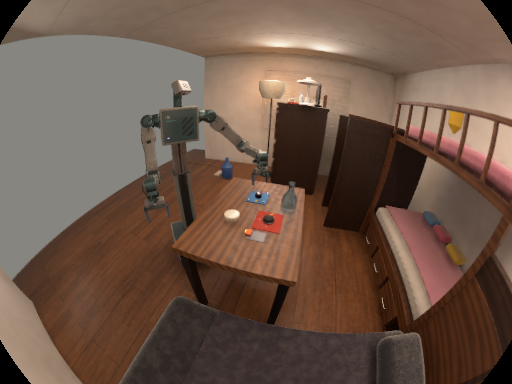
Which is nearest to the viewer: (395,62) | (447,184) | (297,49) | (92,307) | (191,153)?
(92,307)

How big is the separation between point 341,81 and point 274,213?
3.454 metres

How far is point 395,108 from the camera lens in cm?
271.2

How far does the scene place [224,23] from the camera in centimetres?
159.0

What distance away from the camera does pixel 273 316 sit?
105.1 cm

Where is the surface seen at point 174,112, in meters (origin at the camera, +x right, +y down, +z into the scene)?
(-0.574, -0.560, 1.079)

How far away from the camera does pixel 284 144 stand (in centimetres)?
284.6

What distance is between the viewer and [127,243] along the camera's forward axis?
1.804 metres

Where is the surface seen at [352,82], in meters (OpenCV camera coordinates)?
(2.045, -2.321, 2.892)

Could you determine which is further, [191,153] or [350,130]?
[191,153]

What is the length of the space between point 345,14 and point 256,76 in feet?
8.675

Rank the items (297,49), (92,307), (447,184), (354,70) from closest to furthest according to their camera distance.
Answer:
1. (92,307)
2. (447,184)
3. (297,49)
4. (354,70)

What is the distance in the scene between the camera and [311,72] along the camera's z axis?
305.0 cm

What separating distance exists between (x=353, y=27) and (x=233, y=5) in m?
1.400

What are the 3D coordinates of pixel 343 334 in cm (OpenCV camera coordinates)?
(47.7, 77.7, 66.8)

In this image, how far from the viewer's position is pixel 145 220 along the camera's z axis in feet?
7.363

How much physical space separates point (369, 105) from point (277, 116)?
2.250m

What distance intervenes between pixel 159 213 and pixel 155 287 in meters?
1.303

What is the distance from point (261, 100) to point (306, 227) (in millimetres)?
2892

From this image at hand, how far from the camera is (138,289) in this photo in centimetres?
130.8

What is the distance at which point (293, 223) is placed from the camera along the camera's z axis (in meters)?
1.161

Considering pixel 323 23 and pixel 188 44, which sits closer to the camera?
pixel 323 23
